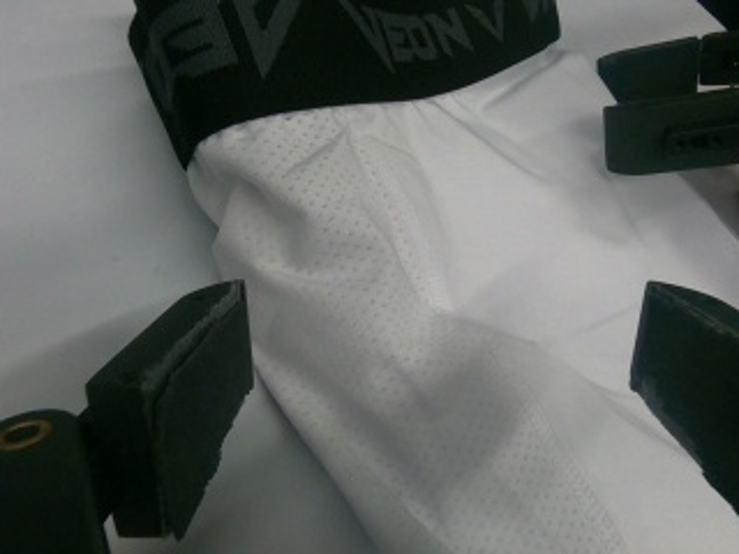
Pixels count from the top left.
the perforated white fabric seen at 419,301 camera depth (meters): 0.12
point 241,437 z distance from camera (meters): 0.11
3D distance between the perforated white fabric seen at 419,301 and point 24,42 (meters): 0.13
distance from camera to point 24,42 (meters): 0.14
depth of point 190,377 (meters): 0.07
